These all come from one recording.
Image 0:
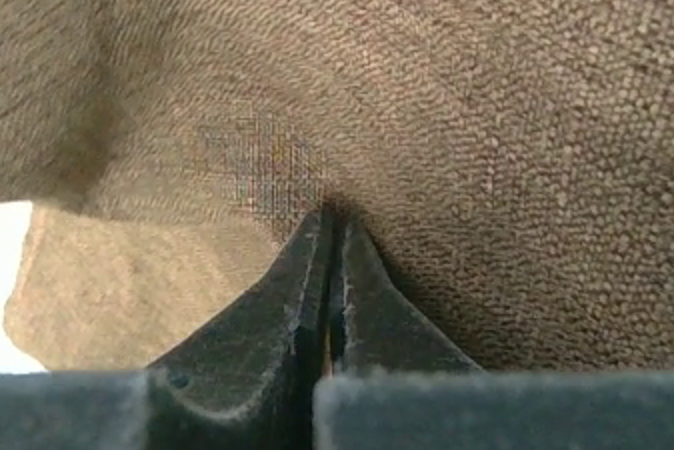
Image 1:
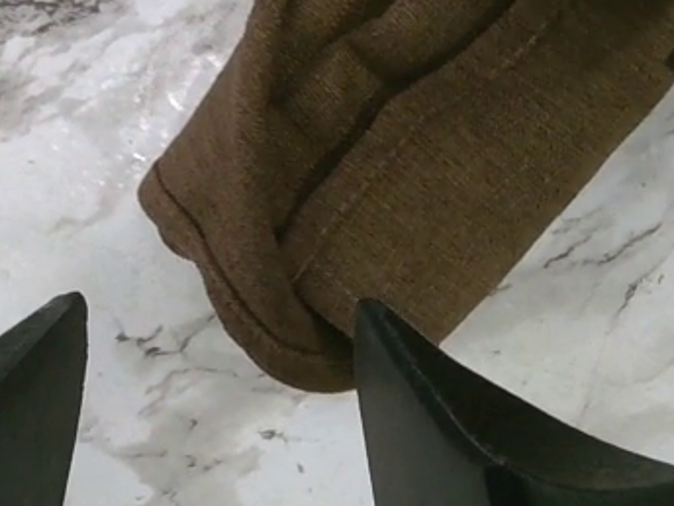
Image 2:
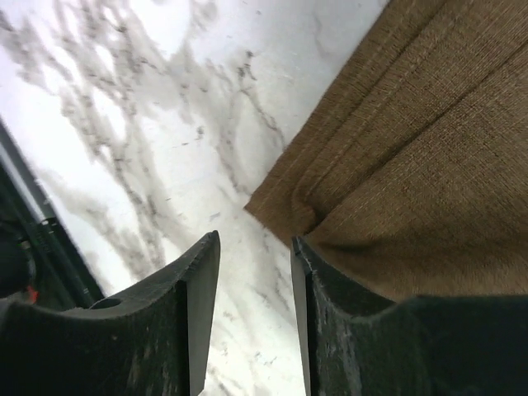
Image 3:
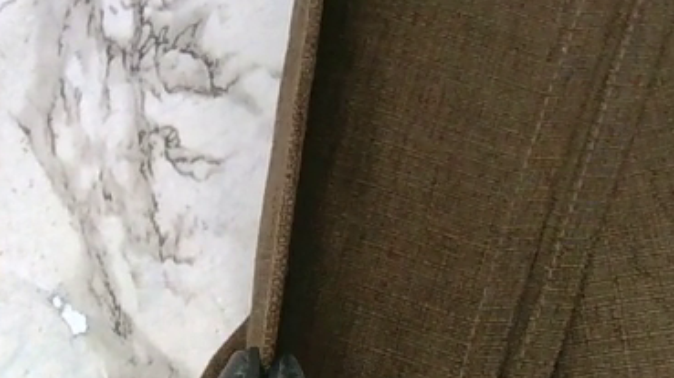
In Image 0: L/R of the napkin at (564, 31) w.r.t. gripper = right
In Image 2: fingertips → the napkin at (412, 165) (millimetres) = 81
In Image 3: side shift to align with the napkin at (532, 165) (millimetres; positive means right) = +61
